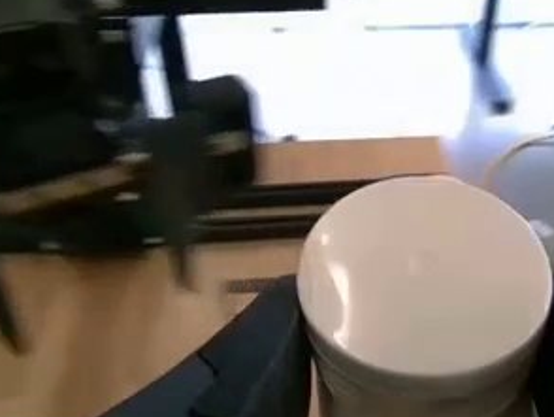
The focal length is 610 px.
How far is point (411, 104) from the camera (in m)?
2.542
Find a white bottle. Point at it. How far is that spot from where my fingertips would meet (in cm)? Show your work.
Where the fingertips would meet: at (421, 297), depth ≈ 10.9 cm
White bottle: at (426, 280), depth ≈ 9.1 cm
Forward = object depth - fingertip depth = 9.1 - 10.9 = -1.8 cm
Right of the fingertips ≈ -0.1 cm
Down from the fingertips ≈ -0.6 cm
Total distance = √(forward² + right² + down²) = √((-1.8)² + (-0.1)² + (-0.6)²) = 1.9 cm
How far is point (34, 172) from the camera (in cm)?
24.8
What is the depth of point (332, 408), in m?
0.100
